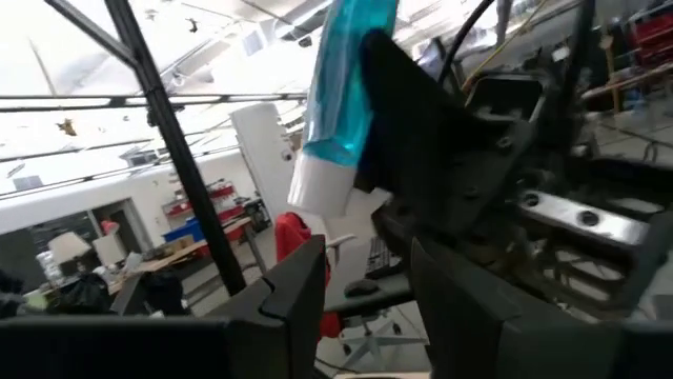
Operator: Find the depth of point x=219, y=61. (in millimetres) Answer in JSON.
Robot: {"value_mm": 4169}
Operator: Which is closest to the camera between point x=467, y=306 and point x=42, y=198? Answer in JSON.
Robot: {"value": "point x=467, y=306"}
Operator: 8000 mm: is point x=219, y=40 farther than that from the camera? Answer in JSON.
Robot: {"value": false}
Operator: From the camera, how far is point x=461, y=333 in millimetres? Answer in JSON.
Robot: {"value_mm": 71}
